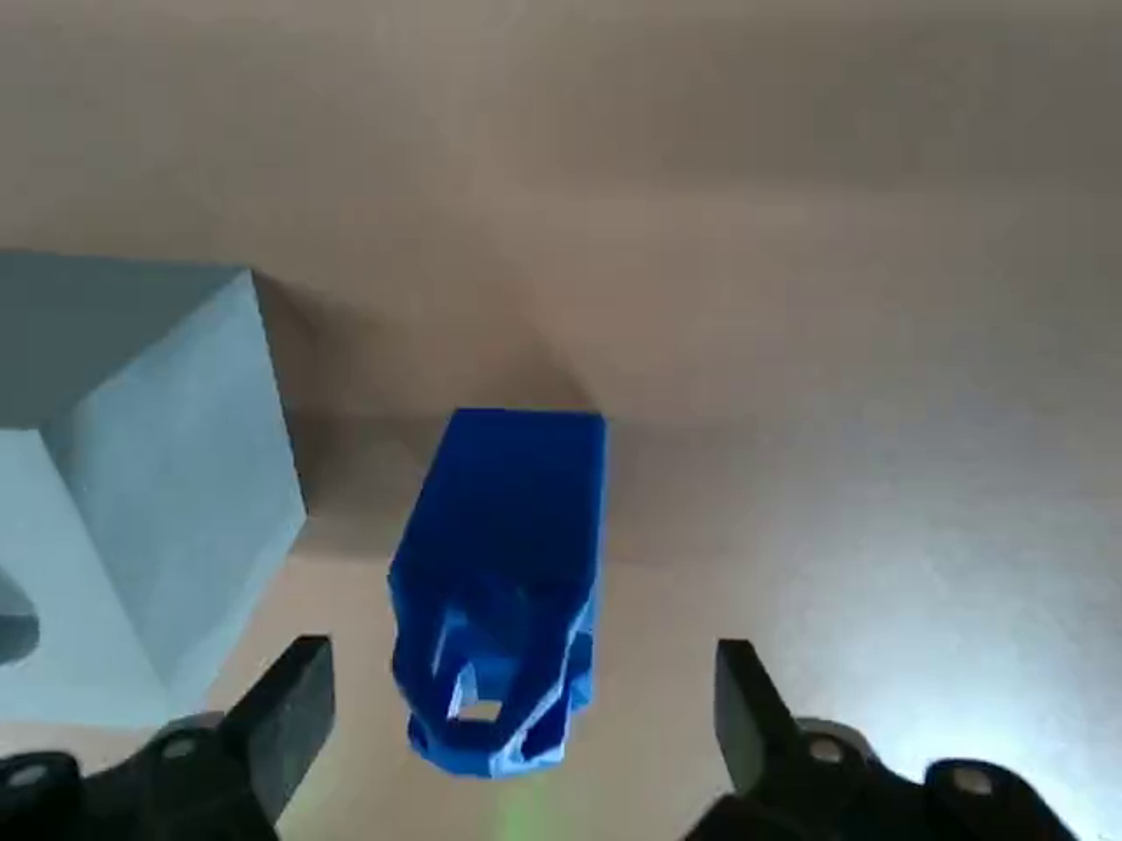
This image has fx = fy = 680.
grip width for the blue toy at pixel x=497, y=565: 4 centimeters
